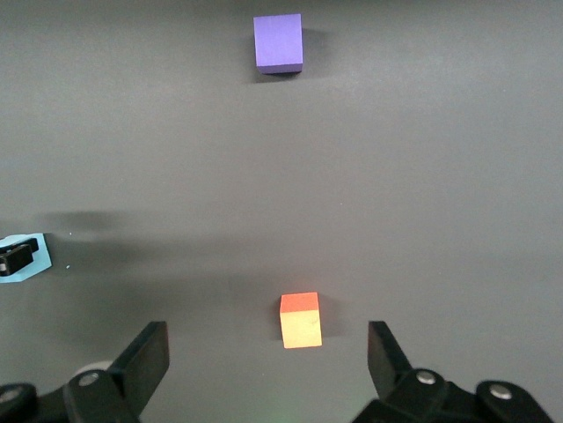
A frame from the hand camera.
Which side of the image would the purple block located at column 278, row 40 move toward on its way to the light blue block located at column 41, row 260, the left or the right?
Left.
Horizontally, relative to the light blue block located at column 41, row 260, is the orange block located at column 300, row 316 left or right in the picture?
Right.
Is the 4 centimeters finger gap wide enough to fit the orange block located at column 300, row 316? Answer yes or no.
No.
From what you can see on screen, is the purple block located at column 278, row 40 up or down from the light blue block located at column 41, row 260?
Up.
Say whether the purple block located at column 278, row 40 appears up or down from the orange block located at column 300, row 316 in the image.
Up.
